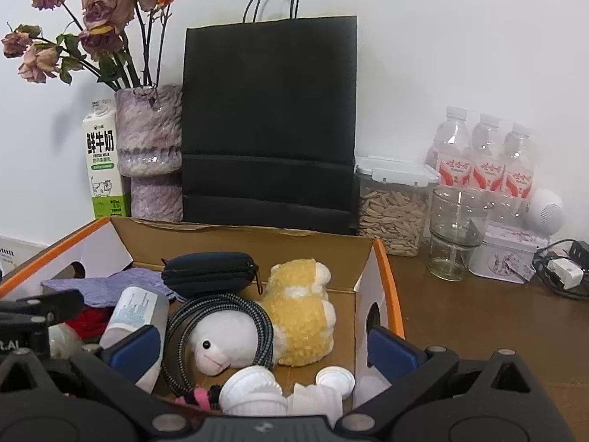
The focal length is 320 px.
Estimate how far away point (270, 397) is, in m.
0.172
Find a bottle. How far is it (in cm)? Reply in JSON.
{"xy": [517, 150], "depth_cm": 38.0}
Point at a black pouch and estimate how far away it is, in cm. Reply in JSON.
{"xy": [193, 275], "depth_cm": 23.6}
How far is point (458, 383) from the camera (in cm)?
7.4
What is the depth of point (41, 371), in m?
0.063
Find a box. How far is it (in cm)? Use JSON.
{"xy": [507, 249], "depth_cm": 35.8}
